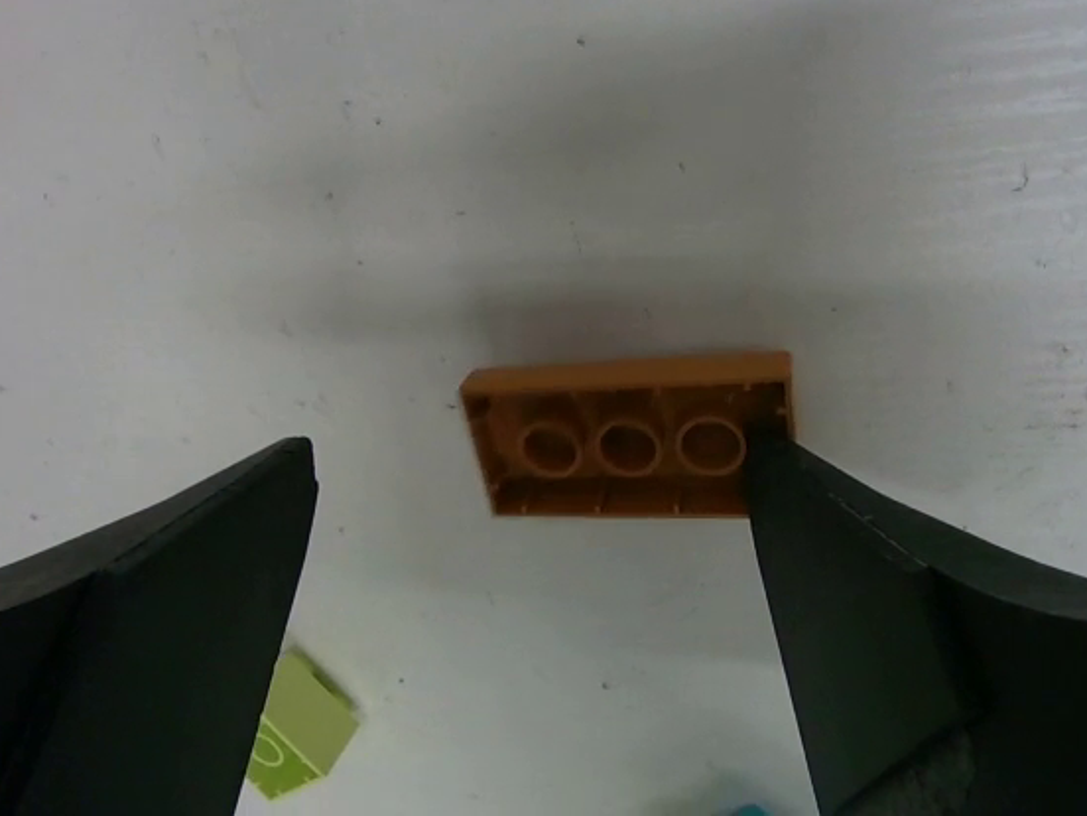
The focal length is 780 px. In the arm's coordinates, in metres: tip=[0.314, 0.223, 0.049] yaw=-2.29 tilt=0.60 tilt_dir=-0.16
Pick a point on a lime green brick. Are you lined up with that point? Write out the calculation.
Lime green brick: at (310, 722)
Going straight down, the gripper lands at: (544, 430)
Error right in the image ≈ -0.077 m
Error up in the image ≈ -0.110 m
Image right, in the arm's axes = (cos(yaw), sin(yaw)) = (cos(-2.29), sin(-2.29)) = (-0.659, -0.752)
Image up, in the arm's axes = (-sin(yaw), cos(yaw)) = (0.752, -0.659)
Move = error right × image right + error up × image up = -0.077 × (-0.659, -0.752) + (-0.110) × (0.752, -0.659) = (-0.032, 0.130) m
Goal = tip + move = (0.314, 0.223) + (-0.032, 0.130) = (0.282, 0.353) m
Distance to move = √((-0.032)² + 0.130²) = 0.134 m
Lined up (within 0.02 m)? 0.134 ≥ 0.02, so no
